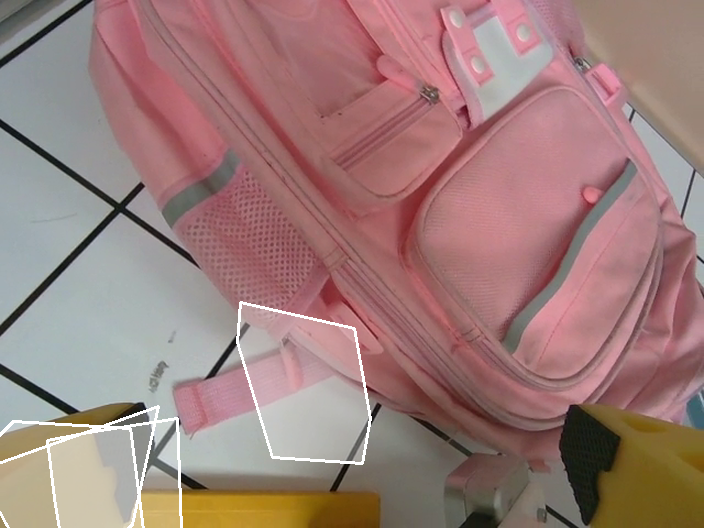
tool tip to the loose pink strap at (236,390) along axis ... 123 mm
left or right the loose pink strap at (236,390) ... left
